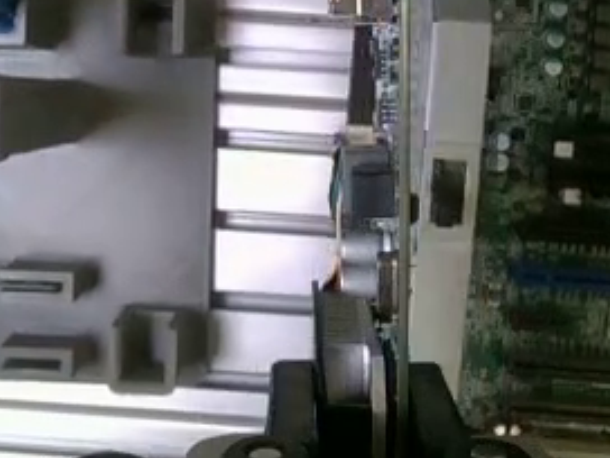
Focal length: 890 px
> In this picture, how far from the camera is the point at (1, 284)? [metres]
Approximately 0.408 metres.
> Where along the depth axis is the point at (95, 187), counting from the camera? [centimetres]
Approximately 42.2 centimetres.
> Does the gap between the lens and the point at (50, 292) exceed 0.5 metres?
No.
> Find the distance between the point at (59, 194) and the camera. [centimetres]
Approximately 42.2 centimetres.
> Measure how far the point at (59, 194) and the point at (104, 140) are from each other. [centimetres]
Approximately 3.4 centimetres.
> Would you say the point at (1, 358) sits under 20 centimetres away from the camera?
No.
